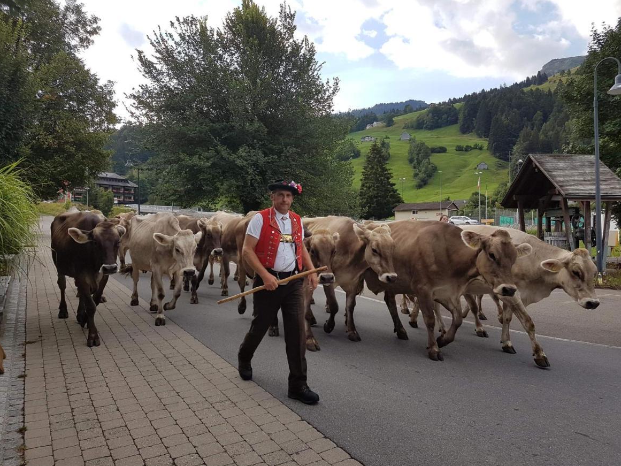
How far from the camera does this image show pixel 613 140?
22.5 metres

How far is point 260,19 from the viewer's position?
24055 millimetres

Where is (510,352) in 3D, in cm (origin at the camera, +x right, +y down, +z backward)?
(293, 175, -651)

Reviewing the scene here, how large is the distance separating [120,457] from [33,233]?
3.94 meters

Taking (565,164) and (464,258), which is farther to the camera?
(565,164)

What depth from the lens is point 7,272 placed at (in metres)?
6.21

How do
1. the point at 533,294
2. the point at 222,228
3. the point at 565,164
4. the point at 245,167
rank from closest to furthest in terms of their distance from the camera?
the point at 533,294 < the point at 222,228 < the point at 565,164 < the point at 245,167

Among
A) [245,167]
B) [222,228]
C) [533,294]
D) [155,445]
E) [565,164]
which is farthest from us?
[245,167]

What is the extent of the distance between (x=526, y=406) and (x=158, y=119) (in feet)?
73.7

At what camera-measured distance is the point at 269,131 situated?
2350 cm

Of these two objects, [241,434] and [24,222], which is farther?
[24,222]

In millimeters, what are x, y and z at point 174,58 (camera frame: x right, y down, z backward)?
(-7036, -8996, -22827)

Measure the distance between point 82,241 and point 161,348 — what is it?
2126 mm

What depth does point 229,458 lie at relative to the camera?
11.2 ft

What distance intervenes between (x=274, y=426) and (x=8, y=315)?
6.62 m

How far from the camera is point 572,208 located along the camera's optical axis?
22.0m

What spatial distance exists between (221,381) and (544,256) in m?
5.34

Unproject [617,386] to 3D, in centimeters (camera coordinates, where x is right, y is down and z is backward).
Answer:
(357, 178, -518)

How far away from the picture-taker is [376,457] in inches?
137

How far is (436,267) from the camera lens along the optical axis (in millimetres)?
6452

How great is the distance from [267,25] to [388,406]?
23.7 meters

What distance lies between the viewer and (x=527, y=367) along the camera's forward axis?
5.81 m

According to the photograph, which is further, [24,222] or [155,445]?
[24,222]
